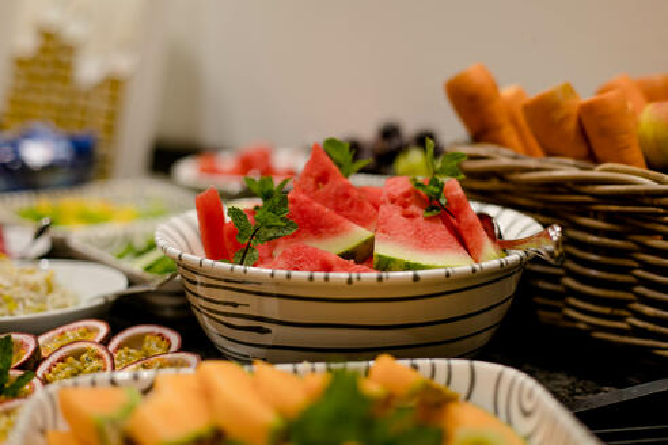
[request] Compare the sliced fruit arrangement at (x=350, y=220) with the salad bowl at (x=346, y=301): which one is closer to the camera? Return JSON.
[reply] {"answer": "salad bowl"}
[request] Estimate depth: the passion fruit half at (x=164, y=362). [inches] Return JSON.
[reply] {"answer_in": 26.7}
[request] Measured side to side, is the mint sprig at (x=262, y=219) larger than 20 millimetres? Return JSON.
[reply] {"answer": true}
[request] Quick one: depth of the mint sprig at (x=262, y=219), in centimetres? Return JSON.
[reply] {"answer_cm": 66.9}
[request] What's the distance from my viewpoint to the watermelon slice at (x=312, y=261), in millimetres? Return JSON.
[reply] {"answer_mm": 648}
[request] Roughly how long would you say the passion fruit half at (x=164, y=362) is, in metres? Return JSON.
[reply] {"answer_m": 0.056}
